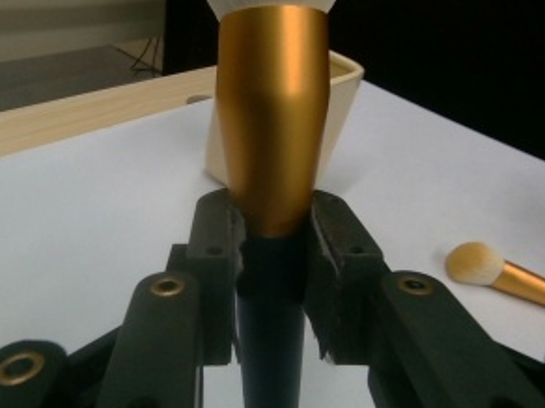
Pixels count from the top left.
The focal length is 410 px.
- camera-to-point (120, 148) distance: 33.1 centimeters
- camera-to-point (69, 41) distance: 142.8 centimeters
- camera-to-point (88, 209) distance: 26.7 centimeters
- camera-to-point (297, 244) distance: 8.4 centimeters
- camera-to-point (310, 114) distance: 7.6 centimeters
